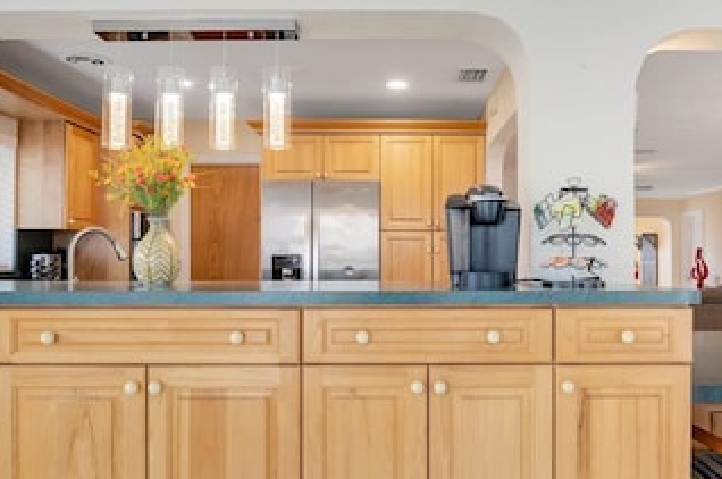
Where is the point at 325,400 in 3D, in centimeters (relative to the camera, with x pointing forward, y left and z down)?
(187, 9, 42)

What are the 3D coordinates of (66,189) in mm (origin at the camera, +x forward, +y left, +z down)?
(5004, 1910, -317)

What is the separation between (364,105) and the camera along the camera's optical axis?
5.77m

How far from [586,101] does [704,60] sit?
2.57 metres

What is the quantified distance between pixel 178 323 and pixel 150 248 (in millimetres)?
491

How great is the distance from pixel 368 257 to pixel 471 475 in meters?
3.87

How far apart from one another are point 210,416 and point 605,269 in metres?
1.34

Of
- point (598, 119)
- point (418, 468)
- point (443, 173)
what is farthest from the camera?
point (443, 173)

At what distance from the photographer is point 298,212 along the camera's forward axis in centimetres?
571

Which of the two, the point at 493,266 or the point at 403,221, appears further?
the point at 403,221

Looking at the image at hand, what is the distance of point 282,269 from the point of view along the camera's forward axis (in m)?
5.64

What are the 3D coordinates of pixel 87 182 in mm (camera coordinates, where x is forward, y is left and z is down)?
(5271, 1874, -382)

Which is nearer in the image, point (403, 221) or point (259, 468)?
point (259, 468)

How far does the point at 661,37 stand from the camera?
2449mm

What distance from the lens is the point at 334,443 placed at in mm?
1870

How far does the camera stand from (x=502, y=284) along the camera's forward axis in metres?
2.17

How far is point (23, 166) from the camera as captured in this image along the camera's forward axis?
5.08 meters

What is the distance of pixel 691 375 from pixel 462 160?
13.0 ft

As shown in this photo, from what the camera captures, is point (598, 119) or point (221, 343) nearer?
point (221, 343)

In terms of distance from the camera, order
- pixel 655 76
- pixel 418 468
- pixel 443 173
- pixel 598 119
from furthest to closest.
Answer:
1. pixel 443 173
2. pixel 655 76
3. pixel 598 119
4. pixel 418 468

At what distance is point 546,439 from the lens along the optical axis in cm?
183

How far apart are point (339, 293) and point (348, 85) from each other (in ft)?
11.4

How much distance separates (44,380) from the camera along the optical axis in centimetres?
193
